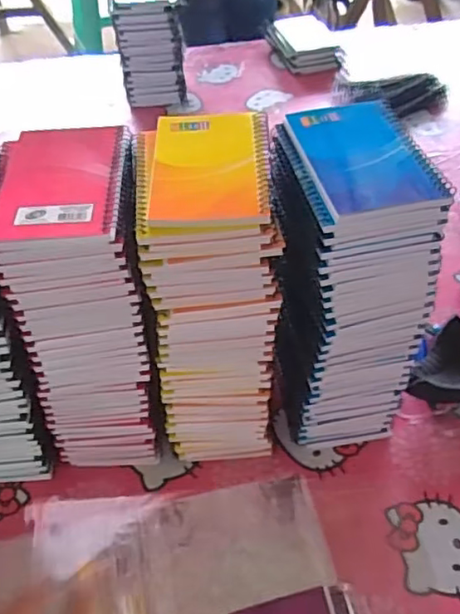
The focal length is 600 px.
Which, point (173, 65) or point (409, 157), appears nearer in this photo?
point (409, 157)

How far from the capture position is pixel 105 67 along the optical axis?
1132 millimetres

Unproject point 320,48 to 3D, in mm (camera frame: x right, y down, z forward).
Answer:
(167, -479, 1107)

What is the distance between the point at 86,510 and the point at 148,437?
86mm

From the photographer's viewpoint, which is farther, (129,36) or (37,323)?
(129,36)

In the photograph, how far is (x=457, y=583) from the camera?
1.595ft

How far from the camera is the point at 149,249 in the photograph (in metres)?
0.394

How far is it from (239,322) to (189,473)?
188 mm

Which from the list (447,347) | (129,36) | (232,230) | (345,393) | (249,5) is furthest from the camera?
(249,5)

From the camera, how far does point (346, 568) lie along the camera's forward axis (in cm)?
49.6

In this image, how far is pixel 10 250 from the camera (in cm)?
38.8

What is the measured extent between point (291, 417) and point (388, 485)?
0.350 ft

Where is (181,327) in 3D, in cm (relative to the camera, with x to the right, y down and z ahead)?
(-3.6, 1.5, 44.5)

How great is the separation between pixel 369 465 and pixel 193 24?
1.594 m

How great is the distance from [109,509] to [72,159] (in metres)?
0.282

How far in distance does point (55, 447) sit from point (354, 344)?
28.3cm

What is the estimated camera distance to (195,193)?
41.0cm

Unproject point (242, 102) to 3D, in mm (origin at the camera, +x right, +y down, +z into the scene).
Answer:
(22, -351, 1025)

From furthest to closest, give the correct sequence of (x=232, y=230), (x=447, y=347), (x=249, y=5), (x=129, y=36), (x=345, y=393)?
(x=249, y=5) → (x=129, y=36) → (x=447, y=347) → (x=345, y=393) → (x=232, y=230)

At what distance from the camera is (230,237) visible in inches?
15.70

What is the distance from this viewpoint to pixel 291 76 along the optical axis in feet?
3.550

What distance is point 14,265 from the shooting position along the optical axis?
0.395 meters

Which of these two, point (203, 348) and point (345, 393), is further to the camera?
point (345, 393)
